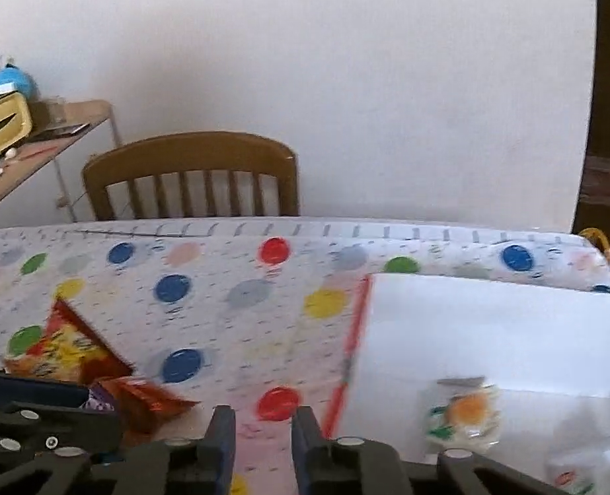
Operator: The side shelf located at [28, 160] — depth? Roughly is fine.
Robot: Estimated at 98 centimeters.
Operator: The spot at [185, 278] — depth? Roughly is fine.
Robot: Estimated at 56 centimeters.
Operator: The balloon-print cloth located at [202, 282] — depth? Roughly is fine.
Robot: Estimated at 55 centimeters.
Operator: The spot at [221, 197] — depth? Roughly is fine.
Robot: Estimated at 101 centimeters.
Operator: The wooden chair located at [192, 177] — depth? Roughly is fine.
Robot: Estimated at 100 centimeters.
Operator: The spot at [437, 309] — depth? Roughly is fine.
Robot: Estimated at 36 centimeters.
